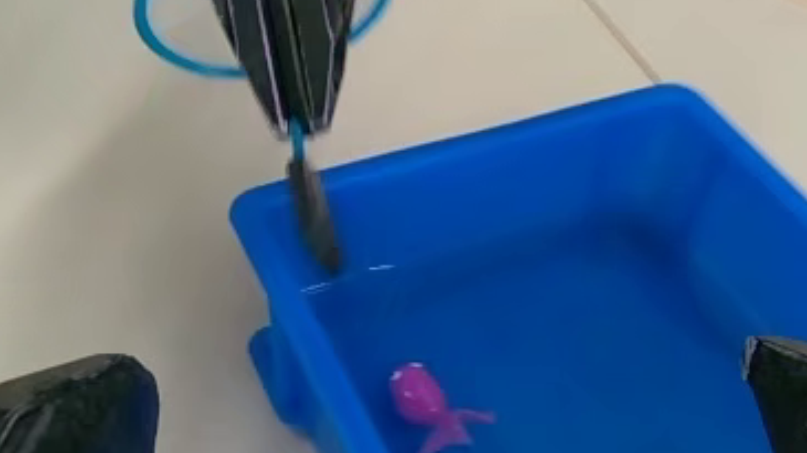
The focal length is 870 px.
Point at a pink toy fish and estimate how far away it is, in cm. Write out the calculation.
Location: (416, 394)
Opposite edges: (425, 370), (459, 443)
Apparent size = √((459 − 425)² + (443 − 370)²) = 81 px
True size ≈ 2.8 cm
Depth = focal length × true size / apparent size = 870 × 2.8 / 81 = 30.1 cm
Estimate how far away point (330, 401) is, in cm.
23.6
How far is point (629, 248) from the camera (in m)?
0.368
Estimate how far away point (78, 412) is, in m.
0.077
